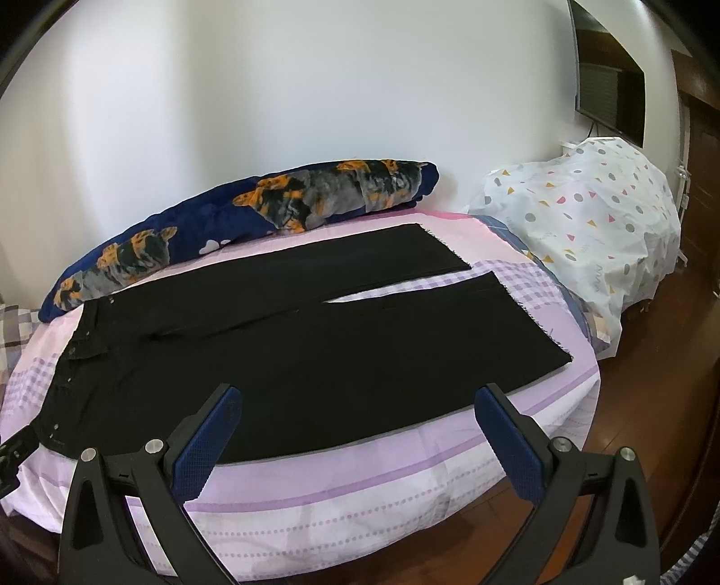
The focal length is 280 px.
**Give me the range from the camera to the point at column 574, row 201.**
23.9 in.

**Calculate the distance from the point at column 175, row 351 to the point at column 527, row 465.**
15.6 in.

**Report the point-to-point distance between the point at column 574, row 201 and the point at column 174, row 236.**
41.4 in.

